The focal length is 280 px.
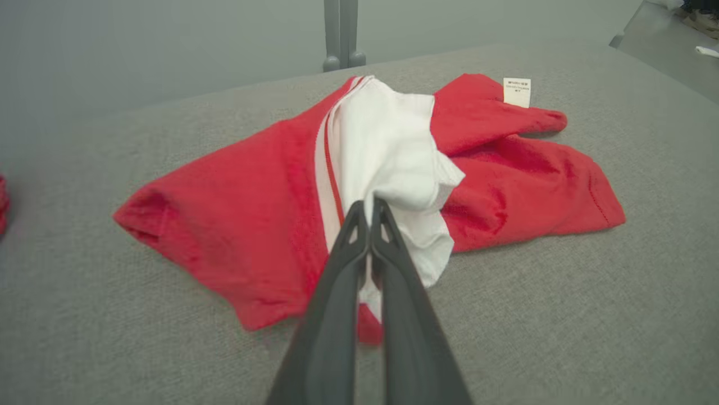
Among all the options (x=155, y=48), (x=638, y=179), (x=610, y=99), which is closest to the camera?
(x=638, y=179)

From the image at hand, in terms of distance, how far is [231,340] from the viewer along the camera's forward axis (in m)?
0.150

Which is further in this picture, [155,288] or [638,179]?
[638,179]

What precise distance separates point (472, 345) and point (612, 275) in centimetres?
12.4

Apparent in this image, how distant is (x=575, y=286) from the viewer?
7.15 inches

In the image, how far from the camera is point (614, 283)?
18.5cm

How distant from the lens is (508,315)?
0.550ft

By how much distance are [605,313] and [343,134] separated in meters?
0.206

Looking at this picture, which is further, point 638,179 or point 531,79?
point 531,79

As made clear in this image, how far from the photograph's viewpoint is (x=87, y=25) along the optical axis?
40.6cm

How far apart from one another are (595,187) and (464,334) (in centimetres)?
15.8

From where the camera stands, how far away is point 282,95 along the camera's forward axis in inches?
11.93

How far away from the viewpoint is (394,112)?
15.1cm

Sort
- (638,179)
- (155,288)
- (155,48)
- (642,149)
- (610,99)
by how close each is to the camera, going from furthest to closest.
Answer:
1. (155,48)
2. (610,99)
3. (642,149)
4. (638,179)
5. (155,288)

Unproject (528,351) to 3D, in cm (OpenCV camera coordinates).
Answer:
(10.0, 9.3, 15.7)

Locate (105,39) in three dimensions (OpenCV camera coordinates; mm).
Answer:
(-422, -256, 429)

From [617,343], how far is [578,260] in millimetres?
56

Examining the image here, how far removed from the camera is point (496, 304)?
0.171 m

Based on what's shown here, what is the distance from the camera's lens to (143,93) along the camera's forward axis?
1.695ft

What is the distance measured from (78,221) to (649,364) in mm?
398

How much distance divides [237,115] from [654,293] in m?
0.379

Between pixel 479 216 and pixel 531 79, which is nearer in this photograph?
pixel 479 216

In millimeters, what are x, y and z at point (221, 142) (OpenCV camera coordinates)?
(-125, -47, 246)
